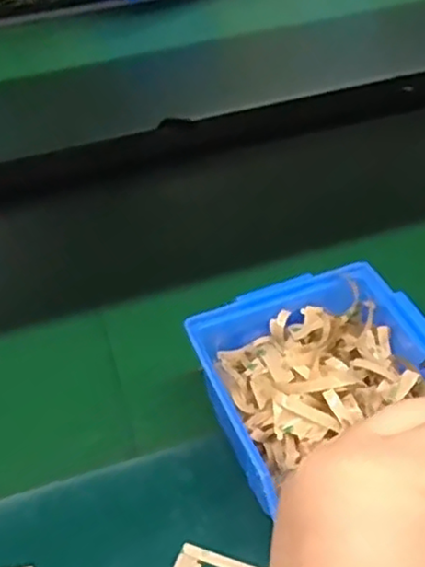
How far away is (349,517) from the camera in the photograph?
161 millimetres

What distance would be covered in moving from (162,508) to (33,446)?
0.317 feet

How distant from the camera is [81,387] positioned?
44.2cm

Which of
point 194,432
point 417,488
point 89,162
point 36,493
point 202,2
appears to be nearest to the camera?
point 417,488

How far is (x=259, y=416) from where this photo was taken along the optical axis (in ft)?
1.09

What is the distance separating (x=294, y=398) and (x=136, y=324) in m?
0.19

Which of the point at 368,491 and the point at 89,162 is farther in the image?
the point at 89,162

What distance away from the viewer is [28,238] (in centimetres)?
57.3

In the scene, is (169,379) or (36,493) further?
(169,379)

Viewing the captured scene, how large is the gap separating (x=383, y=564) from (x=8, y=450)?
30.3 centimetres

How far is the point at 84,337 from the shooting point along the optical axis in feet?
1.59

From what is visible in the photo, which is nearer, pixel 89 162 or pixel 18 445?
pixel 18 445

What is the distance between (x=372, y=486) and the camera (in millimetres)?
161

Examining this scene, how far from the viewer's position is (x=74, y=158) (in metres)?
0.60

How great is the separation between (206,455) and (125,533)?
0.07 m

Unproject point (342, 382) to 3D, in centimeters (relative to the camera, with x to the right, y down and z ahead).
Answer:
(6.8, 5.2, 33.4)

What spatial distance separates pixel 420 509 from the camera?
0.520 ft

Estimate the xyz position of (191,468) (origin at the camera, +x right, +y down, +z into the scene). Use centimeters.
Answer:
(-1.2, 10.9, 37.8)

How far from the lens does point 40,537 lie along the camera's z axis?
13.80 inches

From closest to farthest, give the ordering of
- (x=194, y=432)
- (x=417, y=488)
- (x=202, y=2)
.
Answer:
(x=417, y=488), (x=194, y=432), (x=202, y=2)

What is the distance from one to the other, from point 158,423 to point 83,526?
8.2 centimetres

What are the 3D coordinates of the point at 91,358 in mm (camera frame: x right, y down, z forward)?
(-84, 54, 464)

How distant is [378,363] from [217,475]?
115mm
